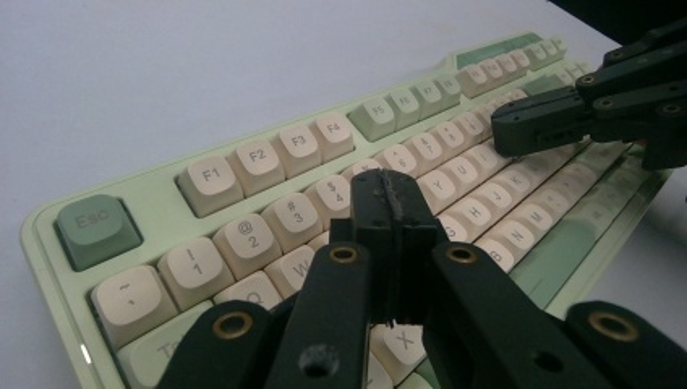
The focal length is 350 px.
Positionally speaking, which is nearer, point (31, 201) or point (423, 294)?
point (423, 294)

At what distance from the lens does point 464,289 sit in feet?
0.20

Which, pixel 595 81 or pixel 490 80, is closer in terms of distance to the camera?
pixel 595 81

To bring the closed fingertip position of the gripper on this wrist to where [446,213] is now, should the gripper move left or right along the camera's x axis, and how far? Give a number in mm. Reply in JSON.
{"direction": "right", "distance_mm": 35}

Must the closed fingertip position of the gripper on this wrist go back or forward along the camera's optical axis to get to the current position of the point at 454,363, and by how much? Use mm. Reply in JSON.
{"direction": "back", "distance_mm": 47}

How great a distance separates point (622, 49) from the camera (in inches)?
7.05

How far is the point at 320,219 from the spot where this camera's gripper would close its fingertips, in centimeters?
2.8

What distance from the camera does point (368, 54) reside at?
0.28 meters

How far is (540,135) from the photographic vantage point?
0.564ft

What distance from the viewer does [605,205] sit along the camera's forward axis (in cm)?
18.3

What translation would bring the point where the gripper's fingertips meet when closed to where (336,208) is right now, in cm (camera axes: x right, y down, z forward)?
(-1.3, 0.3, 2.3)

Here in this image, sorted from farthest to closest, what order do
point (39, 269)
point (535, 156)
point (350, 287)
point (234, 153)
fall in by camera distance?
1. point (535, 156)
2. point (234, 153)
3. point (39, 269)
4. point (350, 287)

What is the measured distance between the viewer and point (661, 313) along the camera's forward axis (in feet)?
0.61

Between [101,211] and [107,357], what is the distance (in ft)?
0.14

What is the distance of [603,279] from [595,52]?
325 millimetres

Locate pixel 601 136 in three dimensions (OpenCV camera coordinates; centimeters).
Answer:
(11.9, -2.7, 16.1)

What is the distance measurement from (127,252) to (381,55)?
23.1cm

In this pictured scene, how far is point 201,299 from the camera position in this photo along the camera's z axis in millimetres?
108

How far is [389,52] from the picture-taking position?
0.28 meters

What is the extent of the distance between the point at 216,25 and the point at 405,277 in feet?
0.80

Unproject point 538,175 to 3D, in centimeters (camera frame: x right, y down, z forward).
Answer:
(10.3, -1.0, 18.5)

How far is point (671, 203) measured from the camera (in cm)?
25.2

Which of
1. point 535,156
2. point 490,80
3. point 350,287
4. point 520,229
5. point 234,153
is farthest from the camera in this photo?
point 490,80

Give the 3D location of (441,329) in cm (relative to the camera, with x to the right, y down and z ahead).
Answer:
(2.0, 2.7, 7.1)

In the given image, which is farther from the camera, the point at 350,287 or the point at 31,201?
the point at 31,201

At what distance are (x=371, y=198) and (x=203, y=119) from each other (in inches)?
5.63

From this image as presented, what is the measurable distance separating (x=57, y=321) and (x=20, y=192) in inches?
3.15
